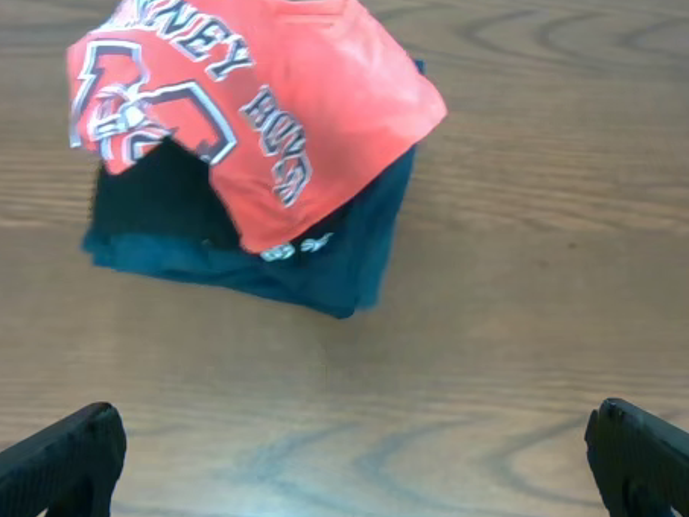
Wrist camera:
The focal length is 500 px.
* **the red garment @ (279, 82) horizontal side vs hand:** Left
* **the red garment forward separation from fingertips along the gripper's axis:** 327 mm
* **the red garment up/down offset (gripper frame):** Up by 22 mm
